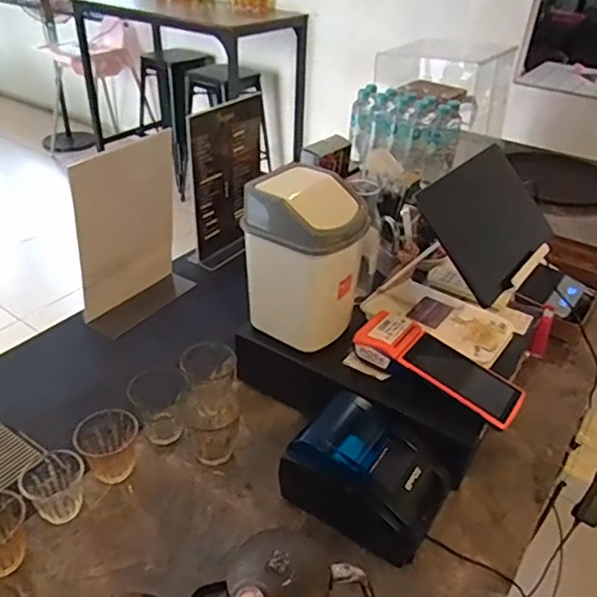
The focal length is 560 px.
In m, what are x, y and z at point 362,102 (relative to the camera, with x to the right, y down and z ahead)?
(0.169, -0.515, 1.476)

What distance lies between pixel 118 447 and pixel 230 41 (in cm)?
220.5

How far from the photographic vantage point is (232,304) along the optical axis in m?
1.046

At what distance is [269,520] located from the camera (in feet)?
2.239

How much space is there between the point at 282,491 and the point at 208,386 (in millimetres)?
182

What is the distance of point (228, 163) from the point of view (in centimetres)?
111.6

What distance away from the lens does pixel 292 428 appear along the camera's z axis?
82.9 cm

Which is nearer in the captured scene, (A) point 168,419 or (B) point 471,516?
(B) point 471,516

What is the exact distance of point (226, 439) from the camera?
738 millimetres

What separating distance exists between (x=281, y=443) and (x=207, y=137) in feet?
1.865

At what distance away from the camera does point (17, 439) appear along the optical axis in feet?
2.348

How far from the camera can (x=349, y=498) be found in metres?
0.632

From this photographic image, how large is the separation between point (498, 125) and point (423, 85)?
29.5 centimetres

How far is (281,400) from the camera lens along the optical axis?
84.1 centimetres

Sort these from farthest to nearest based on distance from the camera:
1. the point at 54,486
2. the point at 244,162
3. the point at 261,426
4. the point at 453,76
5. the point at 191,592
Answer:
the point at 453,76 > the point at 244,162 > the point at 261,426 > the point at 54,486 > the point at 191,592

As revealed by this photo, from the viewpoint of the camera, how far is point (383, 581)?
24.51 inches

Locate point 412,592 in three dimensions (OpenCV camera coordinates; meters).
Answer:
(0.126, 0.324, 0.619)

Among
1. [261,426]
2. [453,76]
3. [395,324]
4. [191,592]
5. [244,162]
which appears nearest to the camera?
[191,592]

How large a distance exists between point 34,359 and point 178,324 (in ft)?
0.827

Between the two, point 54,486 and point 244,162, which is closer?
point 54,486

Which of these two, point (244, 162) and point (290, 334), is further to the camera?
point (244, 162)

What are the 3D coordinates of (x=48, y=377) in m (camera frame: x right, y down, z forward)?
(-0.410, 0.129, 0.920)

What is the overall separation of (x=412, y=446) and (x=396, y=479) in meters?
0.055
